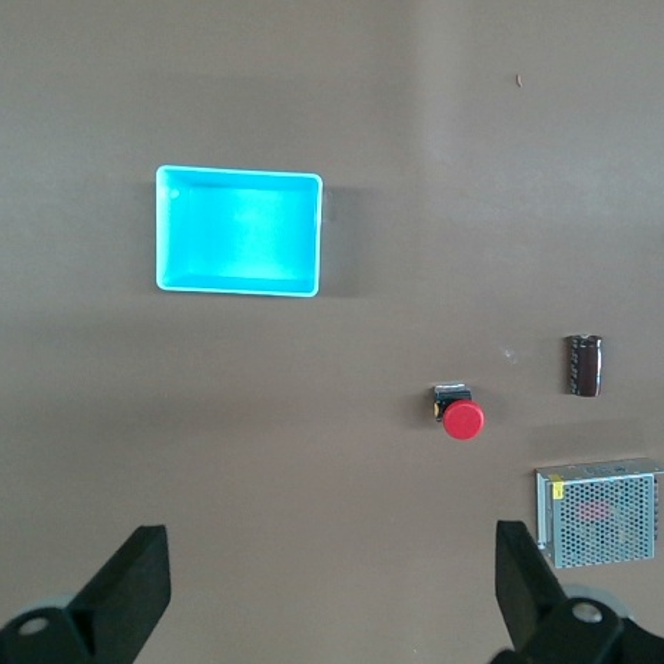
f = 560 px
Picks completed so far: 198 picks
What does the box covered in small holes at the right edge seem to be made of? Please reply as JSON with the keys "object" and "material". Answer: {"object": "box with small holes", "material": "metal"}
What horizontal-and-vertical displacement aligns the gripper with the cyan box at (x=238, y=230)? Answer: Left 4.8 inches and up 4.9 inches.
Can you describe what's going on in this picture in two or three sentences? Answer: A robot gripper with two black fingers is held over a plain grey-brown surface. An empty bright cyan tray sits in the upper left, while a red push button, a dark cylindrical component and a perforated metal box are on the right.
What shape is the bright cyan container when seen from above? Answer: A rectangle with rounded corners
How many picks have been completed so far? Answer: 198 picks
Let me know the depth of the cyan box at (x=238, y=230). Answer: 22.0 inches.
